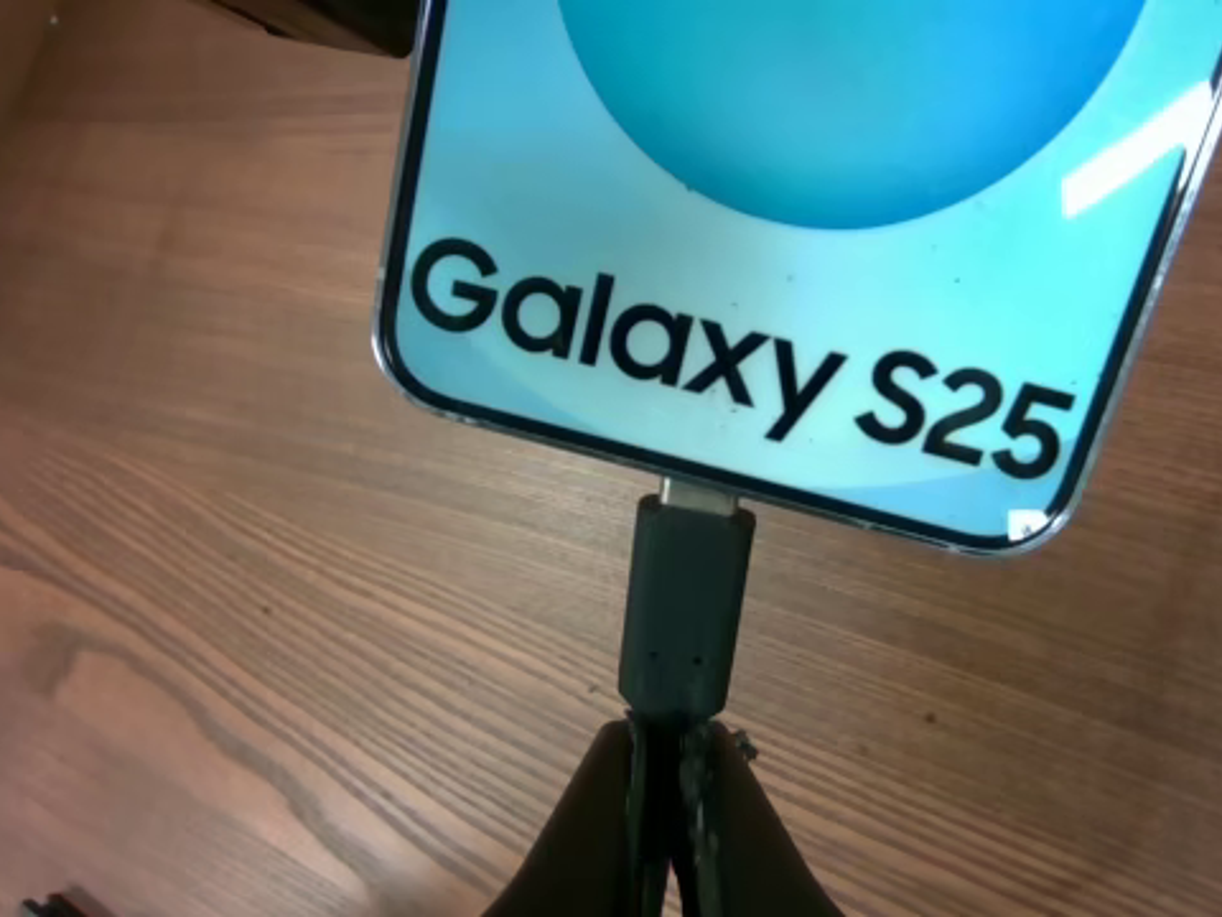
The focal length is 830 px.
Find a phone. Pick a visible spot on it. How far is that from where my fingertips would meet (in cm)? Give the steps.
Where the fingertips would meet: at (664, 759), depth: about 9.5 cm
Phone: at (790, 220), depth: about 6.9 cm
Forward = object depth - fingertip depth = 6.9 - 9.5 = -2.6 cm
Right of the fingertips: about 1.1 cm
Down from the fingertips: about -5.5 cm
Distance = sqrt(forward^2 + right^2 + down^2) = sqrt((-2.6)^2 + 1.1^2 + (-5.5)^2) = 6.2 cm
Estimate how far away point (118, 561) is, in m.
0.494
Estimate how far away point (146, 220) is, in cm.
57.5
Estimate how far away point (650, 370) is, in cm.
7.3
